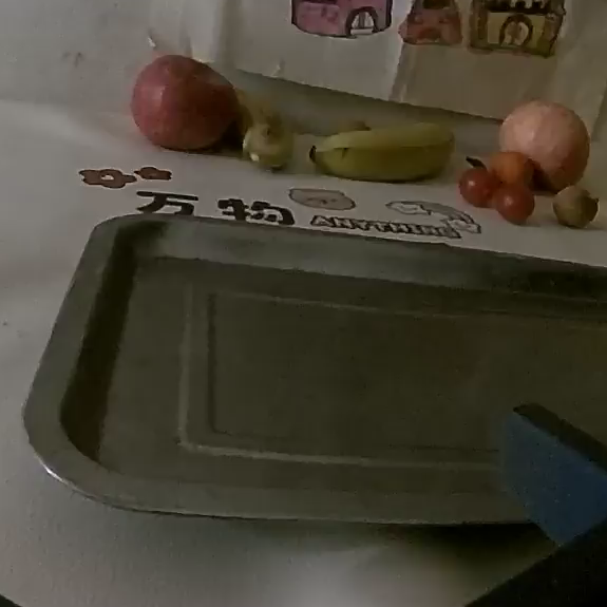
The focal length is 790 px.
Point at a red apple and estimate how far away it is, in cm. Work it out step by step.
Pixel: (182, 103)
Endpoints: (131, 96), (245, 113)
Apparent span = sqrt((245 - 131)**2 + (113 - 96)**2) = 115 px
Real span ~ 7.6 cm
Distance from the camera = focal length * real span / apparent span = 790 * 7.6 / 115 = 52.2 cm
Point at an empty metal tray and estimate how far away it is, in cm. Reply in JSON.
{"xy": [121, 339], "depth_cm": 28.3}
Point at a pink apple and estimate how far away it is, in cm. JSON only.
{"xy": [546, 140], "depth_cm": 52.6}
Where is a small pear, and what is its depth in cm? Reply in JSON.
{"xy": [266, 138], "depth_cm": 49.7}
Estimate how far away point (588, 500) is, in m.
0.101
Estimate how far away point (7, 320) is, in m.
0.290
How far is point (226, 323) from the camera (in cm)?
30.7
